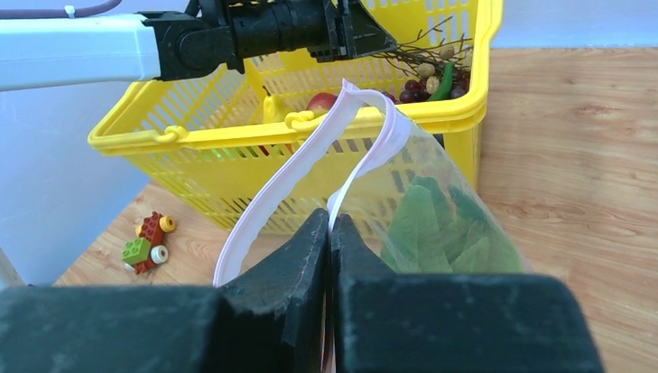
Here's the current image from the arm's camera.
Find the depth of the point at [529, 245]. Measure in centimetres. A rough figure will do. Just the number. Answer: 43
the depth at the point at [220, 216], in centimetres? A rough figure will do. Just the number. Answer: 56
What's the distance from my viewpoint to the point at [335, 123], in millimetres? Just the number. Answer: 200
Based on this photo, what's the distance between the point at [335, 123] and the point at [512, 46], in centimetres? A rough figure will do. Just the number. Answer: 62
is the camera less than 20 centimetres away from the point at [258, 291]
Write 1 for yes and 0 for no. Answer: 1
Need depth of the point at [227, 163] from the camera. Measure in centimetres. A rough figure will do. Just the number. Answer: 43
